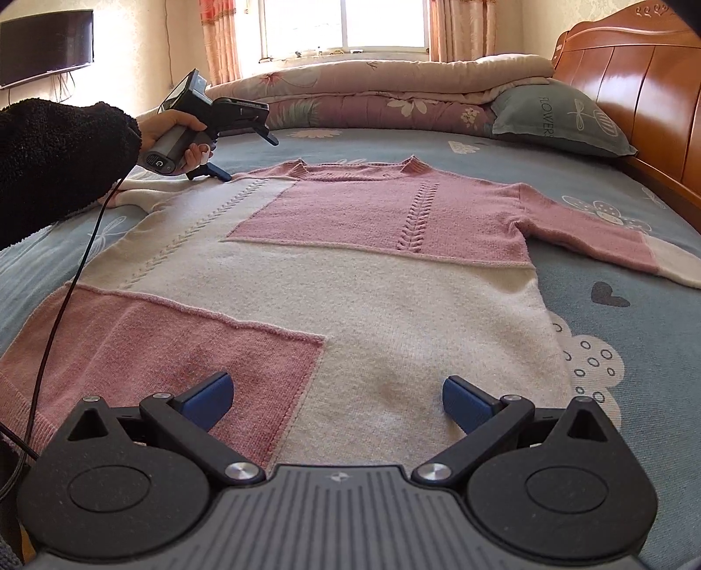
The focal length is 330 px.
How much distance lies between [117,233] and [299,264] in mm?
292

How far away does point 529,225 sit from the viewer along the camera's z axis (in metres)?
0.264

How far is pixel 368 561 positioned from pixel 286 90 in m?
1.108

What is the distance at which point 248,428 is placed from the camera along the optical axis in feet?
0.461

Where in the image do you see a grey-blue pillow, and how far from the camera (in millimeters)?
(557, 118), 602 millimeters

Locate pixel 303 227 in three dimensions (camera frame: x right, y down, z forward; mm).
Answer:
(-34, -70, 301)

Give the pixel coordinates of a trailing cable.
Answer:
(65, 298)

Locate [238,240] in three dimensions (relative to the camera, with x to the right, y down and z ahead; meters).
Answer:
(-0.094, -0.057, 0.290)

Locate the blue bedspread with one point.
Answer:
[614,193]

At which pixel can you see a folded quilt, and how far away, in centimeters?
(394,91), 83.2 centimeters

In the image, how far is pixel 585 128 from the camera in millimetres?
582

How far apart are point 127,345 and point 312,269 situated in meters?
0.147

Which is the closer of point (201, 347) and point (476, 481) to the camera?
point (476, 481)

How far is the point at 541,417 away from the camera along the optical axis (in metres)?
0.078

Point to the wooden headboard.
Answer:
[635,79]

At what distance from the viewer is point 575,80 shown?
817 mm

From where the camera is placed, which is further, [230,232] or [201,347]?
[230,232]

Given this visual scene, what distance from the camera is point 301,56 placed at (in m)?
2.045

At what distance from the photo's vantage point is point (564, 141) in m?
0.625

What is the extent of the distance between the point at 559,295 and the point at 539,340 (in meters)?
0.074

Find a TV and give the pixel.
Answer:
(44, 52)

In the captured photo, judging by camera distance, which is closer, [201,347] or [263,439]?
[263,439]

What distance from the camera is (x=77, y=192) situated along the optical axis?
237 mm
